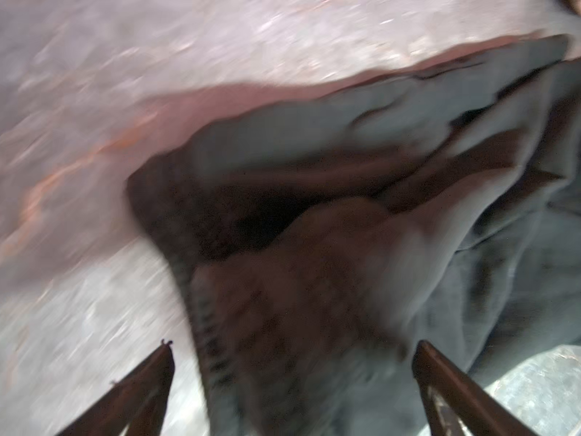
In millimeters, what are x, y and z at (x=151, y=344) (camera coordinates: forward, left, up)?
(159, 89, -76)

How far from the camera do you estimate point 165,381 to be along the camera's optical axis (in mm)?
90

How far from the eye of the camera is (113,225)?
5.98 inches

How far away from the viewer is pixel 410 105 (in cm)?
20.3

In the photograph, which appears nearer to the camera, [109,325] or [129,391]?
[129,391]

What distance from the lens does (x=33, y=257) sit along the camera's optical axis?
0.140 meters

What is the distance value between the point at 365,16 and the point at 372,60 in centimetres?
3.4

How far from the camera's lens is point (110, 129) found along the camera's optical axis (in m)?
0.151

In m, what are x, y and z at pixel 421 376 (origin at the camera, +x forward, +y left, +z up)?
(0.090, -0.048, -0.055)

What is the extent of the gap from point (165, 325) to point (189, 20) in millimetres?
189

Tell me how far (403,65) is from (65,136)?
258mm

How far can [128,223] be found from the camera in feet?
0.506

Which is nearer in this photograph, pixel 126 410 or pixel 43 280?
pixel 126 410

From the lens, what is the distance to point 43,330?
0.467 feet

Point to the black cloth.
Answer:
(362, 245)

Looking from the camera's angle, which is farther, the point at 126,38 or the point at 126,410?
the point at 126,38

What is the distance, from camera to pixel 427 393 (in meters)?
0.086

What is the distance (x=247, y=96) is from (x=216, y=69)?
0.025 m
